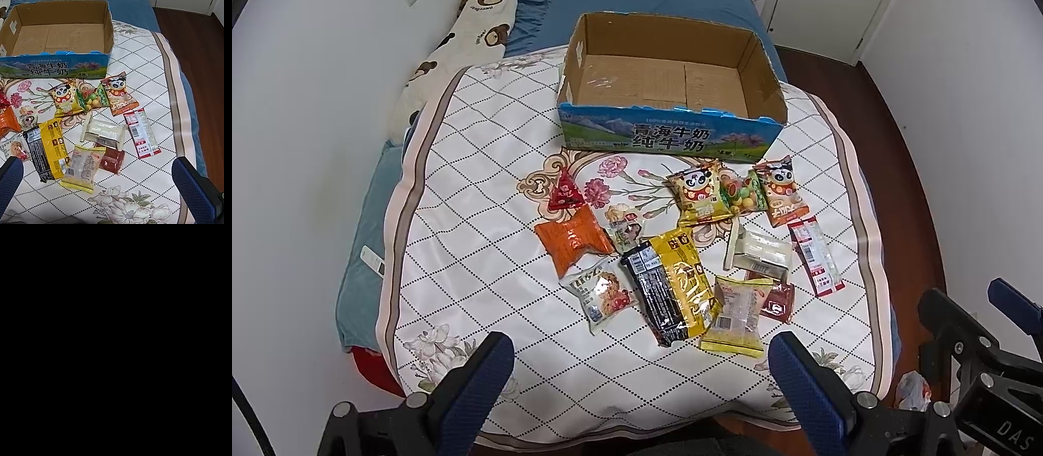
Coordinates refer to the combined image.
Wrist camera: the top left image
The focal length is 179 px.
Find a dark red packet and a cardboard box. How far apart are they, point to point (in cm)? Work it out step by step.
Dark red packet: pixel (113, 160), depth ≈ 44.3 cm
Cardboard box: pixel (55, 66), depth ≈ 48.3 cm
Gap in the image plane ≈ 29.7 cm
Depth gap = 48.3 - 44.3 = 4.0 cm
Total distance = sqrt(gap in the image plane^2 + depth gap^2) = sqrt(29.7^2 + 4.0^2) = 30.0 cm
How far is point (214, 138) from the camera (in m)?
1.179
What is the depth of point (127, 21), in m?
1.112
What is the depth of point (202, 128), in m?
1.221
